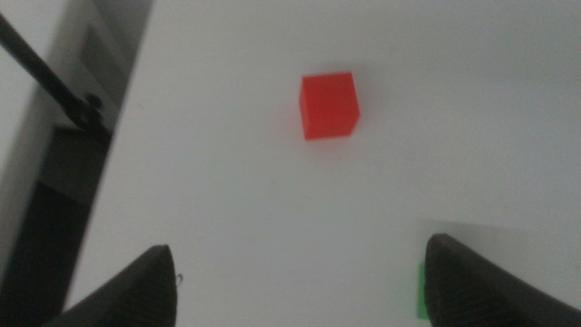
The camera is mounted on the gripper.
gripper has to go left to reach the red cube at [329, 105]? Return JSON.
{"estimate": false}
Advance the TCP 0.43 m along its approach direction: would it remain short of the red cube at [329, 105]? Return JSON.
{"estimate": false}
